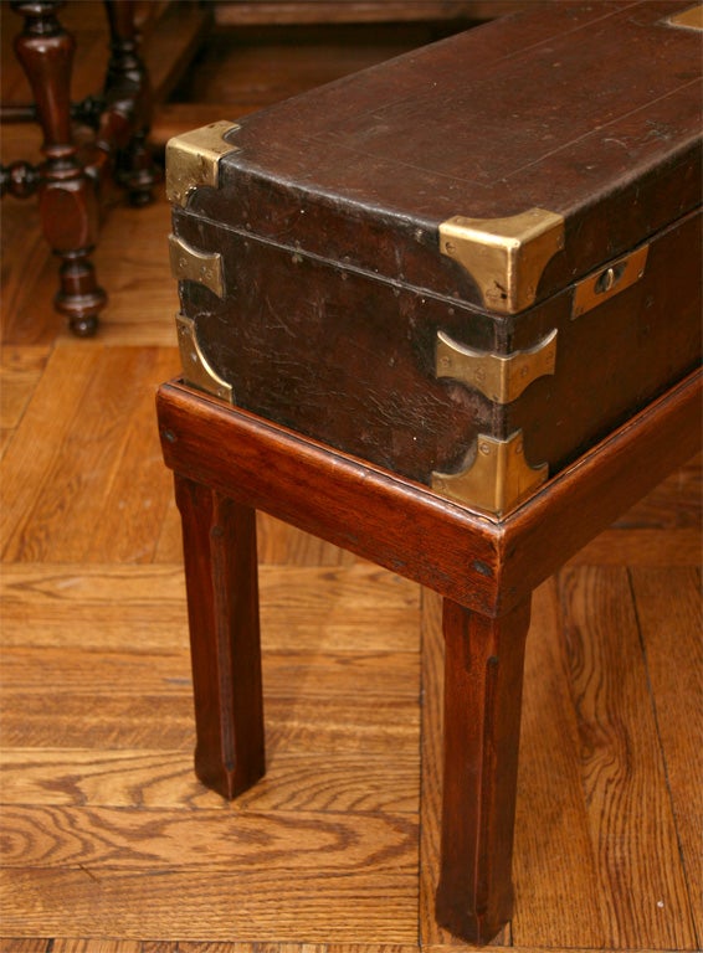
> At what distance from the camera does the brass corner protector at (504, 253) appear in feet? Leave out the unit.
5.0
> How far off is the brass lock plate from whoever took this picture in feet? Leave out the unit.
5.4
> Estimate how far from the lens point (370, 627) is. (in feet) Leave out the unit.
7.6
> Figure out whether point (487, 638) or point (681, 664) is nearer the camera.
point (487, 638)
